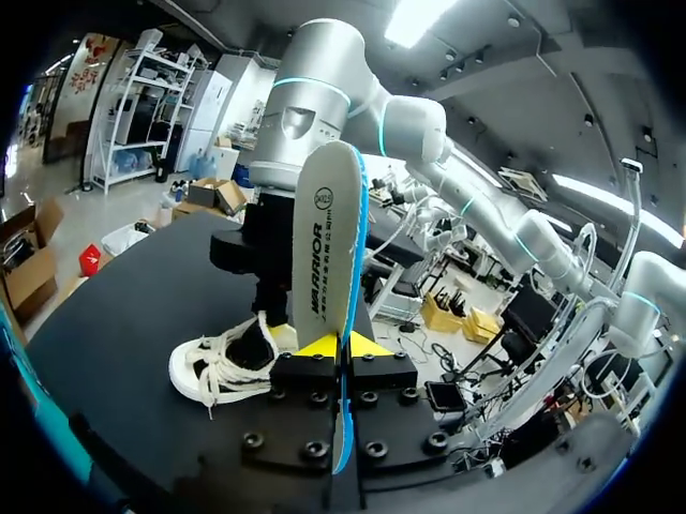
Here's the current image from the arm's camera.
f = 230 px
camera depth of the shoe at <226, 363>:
0.24 meters
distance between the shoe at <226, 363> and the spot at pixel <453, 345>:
2.44 meters
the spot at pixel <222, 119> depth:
3.48 meters
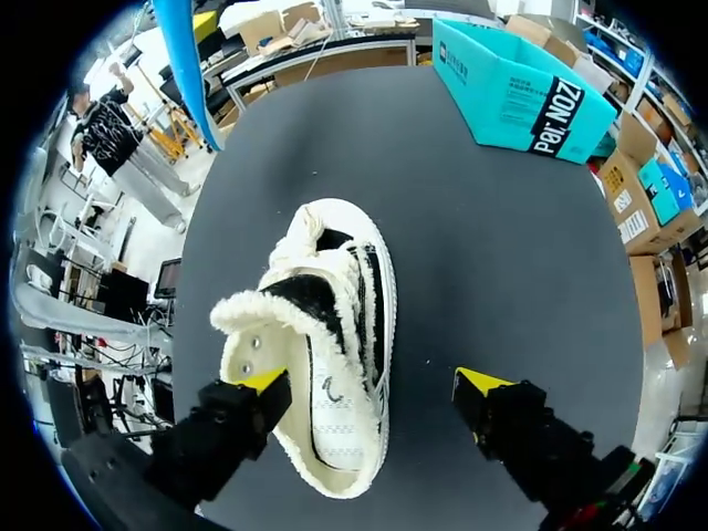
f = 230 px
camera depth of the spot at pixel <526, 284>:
0.20 meters
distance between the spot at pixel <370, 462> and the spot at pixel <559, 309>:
0.23 meters
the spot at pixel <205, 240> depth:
0.28 meters
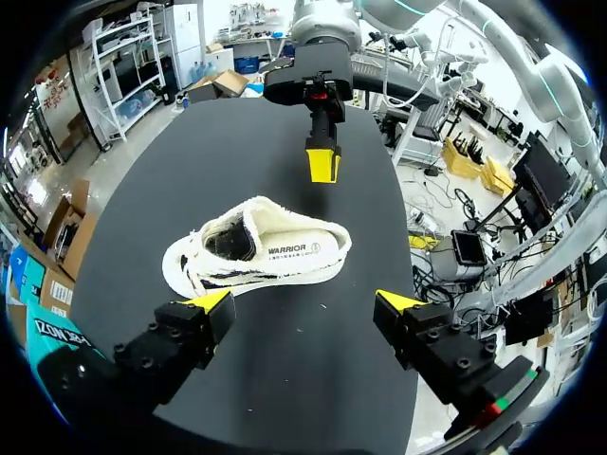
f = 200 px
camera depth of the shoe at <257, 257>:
0.19 meters
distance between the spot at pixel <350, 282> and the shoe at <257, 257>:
0.15 meters
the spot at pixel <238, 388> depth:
0.18 meters
